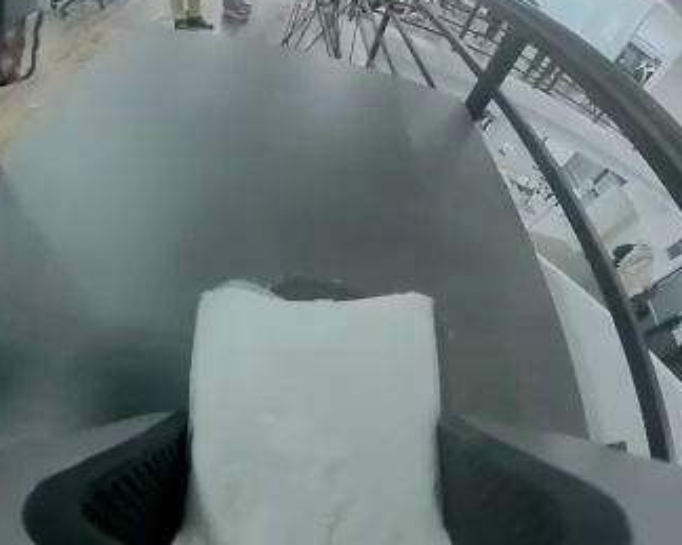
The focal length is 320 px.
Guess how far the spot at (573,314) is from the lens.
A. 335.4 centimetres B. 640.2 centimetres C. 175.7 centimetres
C
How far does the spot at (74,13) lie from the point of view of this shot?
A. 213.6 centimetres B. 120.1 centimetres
A
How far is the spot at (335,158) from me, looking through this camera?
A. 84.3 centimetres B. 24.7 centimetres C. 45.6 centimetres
C
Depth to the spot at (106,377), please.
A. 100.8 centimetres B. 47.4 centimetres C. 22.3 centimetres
C
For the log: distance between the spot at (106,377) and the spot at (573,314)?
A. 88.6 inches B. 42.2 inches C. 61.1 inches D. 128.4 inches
A
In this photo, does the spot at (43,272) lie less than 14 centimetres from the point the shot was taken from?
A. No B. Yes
A
